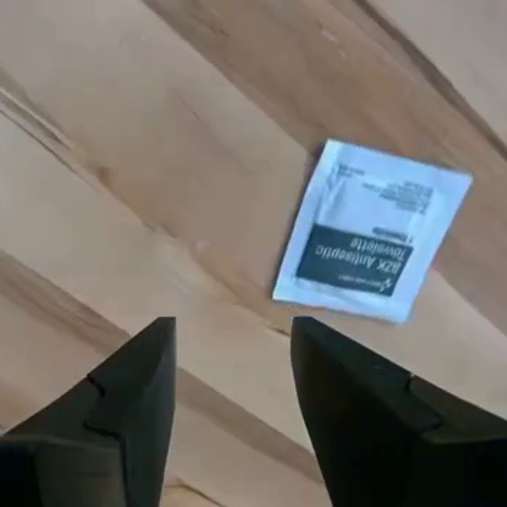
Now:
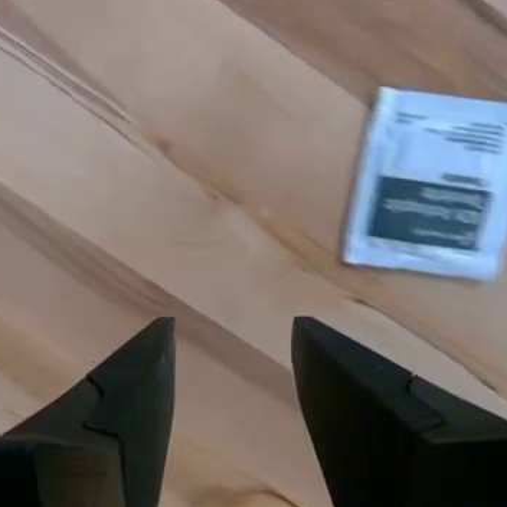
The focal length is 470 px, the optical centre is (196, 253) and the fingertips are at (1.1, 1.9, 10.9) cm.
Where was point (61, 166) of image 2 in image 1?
out of view
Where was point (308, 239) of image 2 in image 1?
[241, 276]
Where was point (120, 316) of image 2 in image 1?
[51, 334]
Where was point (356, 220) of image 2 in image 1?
[288, 262]
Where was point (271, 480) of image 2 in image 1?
[190, 480]
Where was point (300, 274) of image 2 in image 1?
[230, 306]
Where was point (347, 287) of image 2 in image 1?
[273, 320]
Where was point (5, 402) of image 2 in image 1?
out of view
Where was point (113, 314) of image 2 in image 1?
[43, 332]
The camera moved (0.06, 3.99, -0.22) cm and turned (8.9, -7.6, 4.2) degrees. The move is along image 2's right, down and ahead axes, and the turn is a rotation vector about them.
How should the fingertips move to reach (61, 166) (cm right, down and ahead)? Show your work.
Same point in image 1: out of view, so can't triangulate
Estimated depth: about 17.6 cm
Right of the camera = (x - centre x) * depth / focal length = (61 - 196) * 17.6 / 470 = -5.1 cm
Down from the camera = (y - centre y) * depth / focal length = (166 - 253) * 17.6 / 470 = -3.3 cm
From the fingertips = (right, down, depth) - fingertips = (-5.1, -3.3, 17.6) - (1.1, 1.9, 10.9) = (-6.2, -5.2, 6.7) cm
Is that point where the fingertips would close? no
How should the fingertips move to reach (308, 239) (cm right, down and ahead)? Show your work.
Same point in image 1: (241, 276)
Lens distortion: small
Corrected for the turn = (241, 276) rotated by (-8.9, 7.6, -4.2) degrees = (311, 346)
Disparity in y = 346 - 239 = 107 px
Pixels from centre = 346 - 253 = 93 px
Depth = (focal length * move down - pixels from centre * move ahead) / disparity = (470 * 3.99 - 93 * (-0.22)) / 107 = (1875.3 - (-20.46)) / 107 = 1895.76 / 107 = 17.7 cm
Right of the camera = (x - centre x) * depth / focal length = (308 - 196) * 17.7 / 470 = 4.2 cm
Down from the camera = (y - centre y) * depth / focal length = (239 - 253) * 17.7 / 470 = -0.5 cm
From the fingertips = (right, down, depth) - fingertips = (4.2, -0.5, 17.7) - (1.1, 1.9, 10.9) = (3.1, -2.4, 6.8) cm
Is that point where the fingertips would close? no
